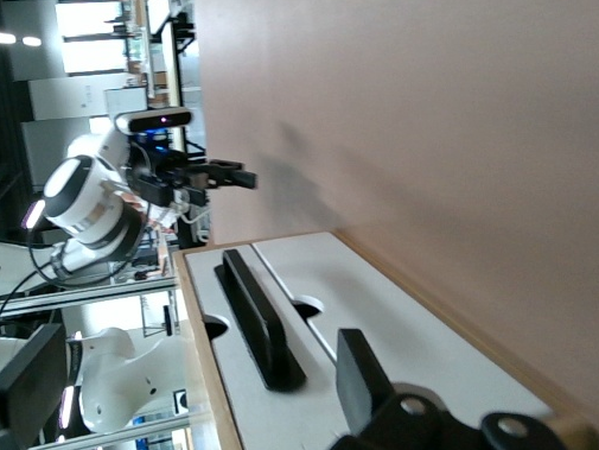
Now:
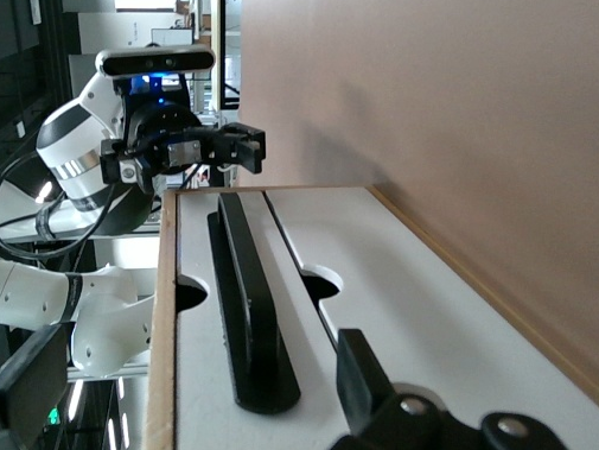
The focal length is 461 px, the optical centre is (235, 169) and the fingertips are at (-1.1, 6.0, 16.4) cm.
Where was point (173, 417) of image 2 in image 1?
[228, 402]
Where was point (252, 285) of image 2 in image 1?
[265, 311]
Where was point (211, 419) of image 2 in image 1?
[252, 400]
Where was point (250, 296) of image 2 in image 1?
[266, 318]
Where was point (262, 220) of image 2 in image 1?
[255, 267]
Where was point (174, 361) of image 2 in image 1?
[218, 371]
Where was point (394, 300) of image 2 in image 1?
[361, 314]
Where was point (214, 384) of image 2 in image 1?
[248, 380]
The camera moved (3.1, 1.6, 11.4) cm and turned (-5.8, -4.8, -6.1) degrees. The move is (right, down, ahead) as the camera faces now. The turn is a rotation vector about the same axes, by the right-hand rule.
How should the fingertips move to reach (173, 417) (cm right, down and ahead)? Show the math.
In image 1: (228, 402)
Lens distortion: small
Without the rotation = (228, 402) rotated by (5.8, 4.8, 6.1) degrees = (245, 346)
Shift in x = 245 − 173 = 72 px
Pixels from centre = 245 − 235 = 10 px
Depth = (focal length × move right − pixels from centre × move ahead) / shift = (461 × 3.1 − 10 × 11.4) / 72 = (1429.1 − 114) / 72 = 1315.1 / 72 = 18.3 cm
Right of the camera = (x − centre x) × depth / focal length = (173 − 235) × 18.3 / 461 = -2.5 cm
Down from the camera = (y − centre y) × depth / focal length = (417 − 169) × 18.3 / 461 = 9.8 cm
From the fingertips = (right, down, depth) − fingertips = (-2.5, 9.8, 18.3) − (-1.1, 6.0, 16.4) = (-1.4, 3.8, 1.9) cm
Between the fingers? no
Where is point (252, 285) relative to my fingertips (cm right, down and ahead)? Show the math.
In image 1: (265, 311)
Lens distortion: small
Without the rotation = (265, 311) rotated by (5.8, 4.8, 6.1) degrees = (290, 267)
Shift in x = 290 − 252 = 38 px
Pixels from centre = 290 − 235 = 55 px
Depth = (focal length × move right − pixels from centre × move ahead) / shift = (461 × 3.1 − 55 × 11.4) / 38 = (1429.1 − 627) / 38 = 802.1 / 38 = 21.1 cm
Right of the camera = (x − centre x) × depth / focal length = (252 − 235) × 21.1 / 461 = 0.8 cm
Down from the camera = (y − centre y) × depth / focal length = (285 − 169) × 21.1 / 461 = 5.3 cm
From the fingertips = (right, down, depth) − fingertips = (0.8, 5.3, 21.1) − (-1.1, 6.0, 16.4) = (1.9, -0.7, 4.7) cm
Between the fingers? no
